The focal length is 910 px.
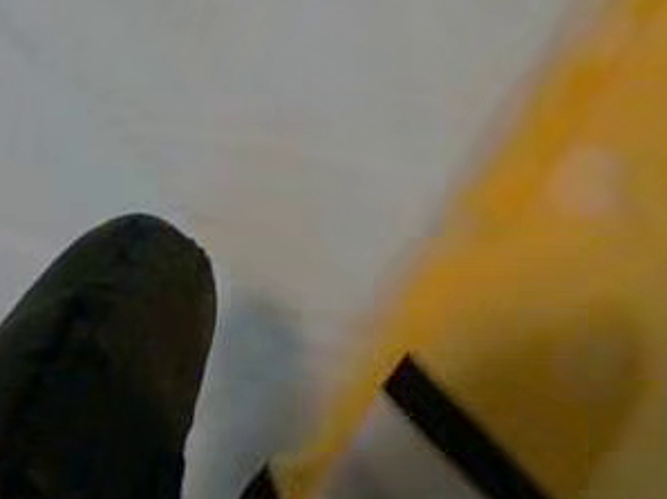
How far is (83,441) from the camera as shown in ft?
0.240

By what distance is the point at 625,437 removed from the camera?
0.118m

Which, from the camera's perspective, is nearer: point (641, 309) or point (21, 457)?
point (21, 457)

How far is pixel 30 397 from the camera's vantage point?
72 mm

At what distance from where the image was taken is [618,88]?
137mm

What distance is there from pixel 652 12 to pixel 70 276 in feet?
0.340

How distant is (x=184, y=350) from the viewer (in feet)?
0.301

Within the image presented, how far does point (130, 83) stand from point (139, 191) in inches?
0.74

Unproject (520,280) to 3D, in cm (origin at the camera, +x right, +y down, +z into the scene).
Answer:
(2.6, 0.5, 12.5)

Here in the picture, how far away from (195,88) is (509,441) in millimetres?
76

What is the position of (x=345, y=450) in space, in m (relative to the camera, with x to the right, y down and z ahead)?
(0.002, 0.027, 0.125)

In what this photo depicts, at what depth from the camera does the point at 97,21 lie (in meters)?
0.154

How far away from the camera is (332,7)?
0.157m

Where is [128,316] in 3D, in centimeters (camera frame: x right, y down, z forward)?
(-1.8, 0.6, 8.4)

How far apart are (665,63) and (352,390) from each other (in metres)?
0.069

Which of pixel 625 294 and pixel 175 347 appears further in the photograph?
pixel 625 294

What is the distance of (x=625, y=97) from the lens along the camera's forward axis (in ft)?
0.442

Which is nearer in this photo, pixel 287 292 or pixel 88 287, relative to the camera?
pixel 88 287

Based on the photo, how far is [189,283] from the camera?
9.7 centimetres

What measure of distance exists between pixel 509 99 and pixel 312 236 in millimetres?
41
